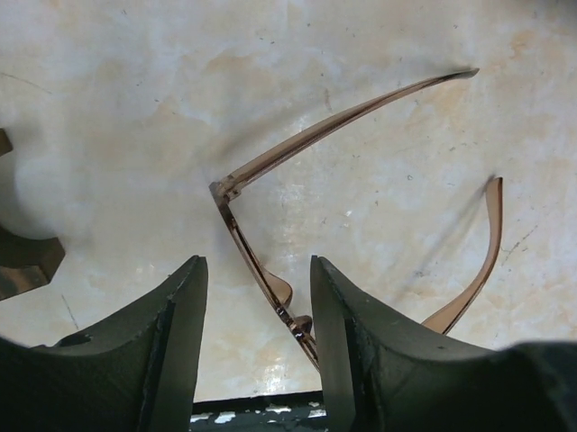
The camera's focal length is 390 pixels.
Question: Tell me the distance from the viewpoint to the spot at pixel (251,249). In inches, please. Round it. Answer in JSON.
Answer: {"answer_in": 8}

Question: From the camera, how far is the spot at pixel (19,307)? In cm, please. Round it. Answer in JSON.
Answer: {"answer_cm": 17}

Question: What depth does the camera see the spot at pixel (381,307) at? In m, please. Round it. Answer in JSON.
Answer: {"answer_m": 0.10}

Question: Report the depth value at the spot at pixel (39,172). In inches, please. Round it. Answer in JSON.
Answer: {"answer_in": 6}

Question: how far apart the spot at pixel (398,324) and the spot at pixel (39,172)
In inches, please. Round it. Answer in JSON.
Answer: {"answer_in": 6}

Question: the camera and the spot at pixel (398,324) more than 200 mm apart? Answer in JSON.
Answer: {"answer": false}

